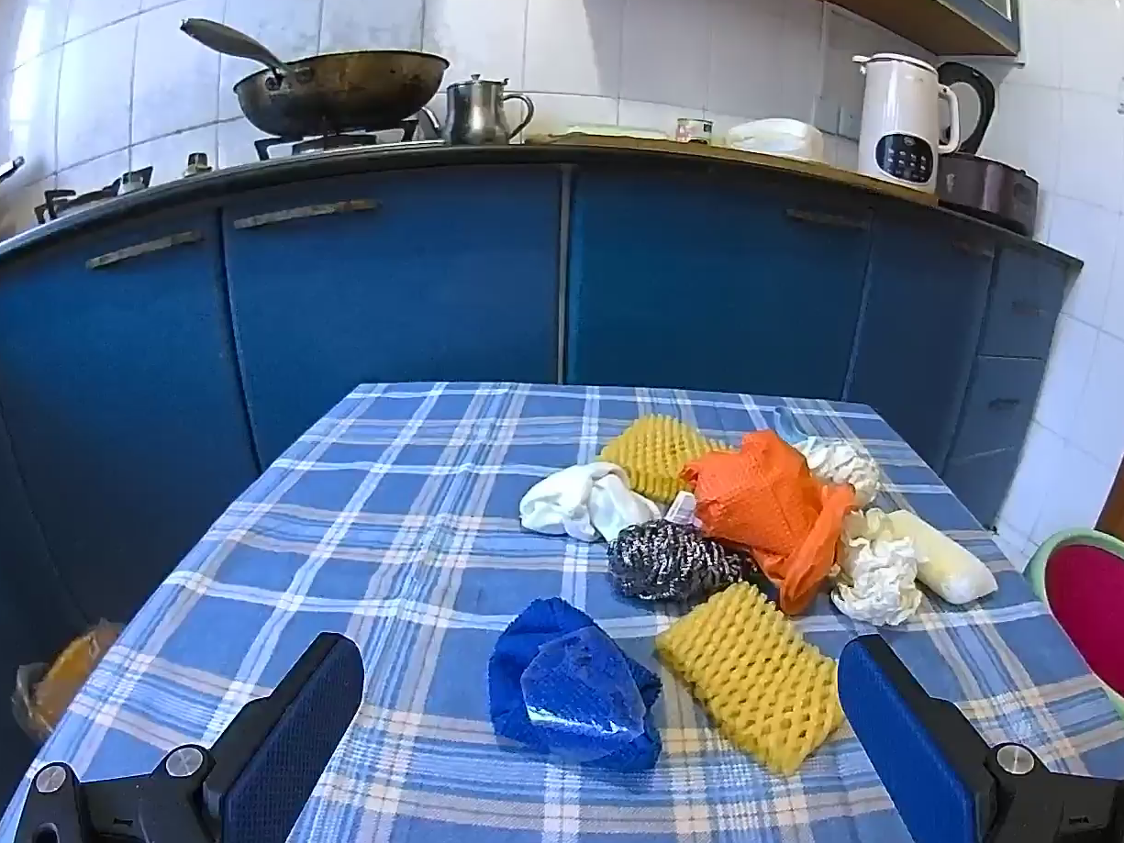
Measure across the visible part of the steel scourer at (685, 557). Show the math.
Real size ≈ 4.2 cm
Endpoints: (674, 606), (693, 525)
Apparent size = √((693 - 674)² + (606 - 525)²) = 83 px
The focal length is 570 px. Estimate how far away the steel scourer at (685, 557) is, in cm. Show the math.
Distance = focal length × real size / apparent size = 570 × 4.2 / 83 = 28.8 cm
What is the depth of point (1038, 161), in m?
0.955
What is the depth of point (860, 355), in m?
0.829
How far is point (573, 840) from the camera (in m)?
0.170
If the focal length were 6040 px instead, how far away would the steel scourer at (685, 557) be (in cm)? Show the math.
Distance = focal length × real size / apparent size = 6040 × 4.2 / 83 = 305.6 cm
